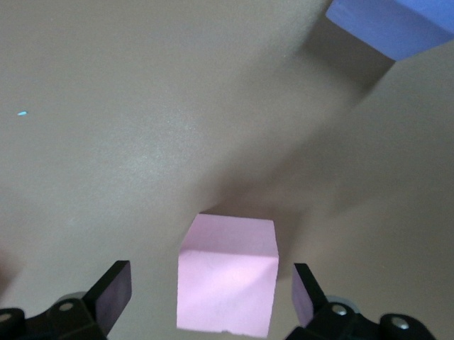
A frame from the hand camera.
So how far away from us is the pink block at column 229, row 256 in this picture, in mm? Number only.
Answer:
170
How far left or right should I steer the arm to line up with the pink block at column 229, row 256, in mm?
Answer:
right by 10
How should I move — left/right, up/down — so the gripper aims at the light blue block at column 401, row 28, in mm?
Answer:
right by 107, up by 144
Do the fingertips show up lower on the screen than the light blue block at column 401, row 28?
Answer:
yes
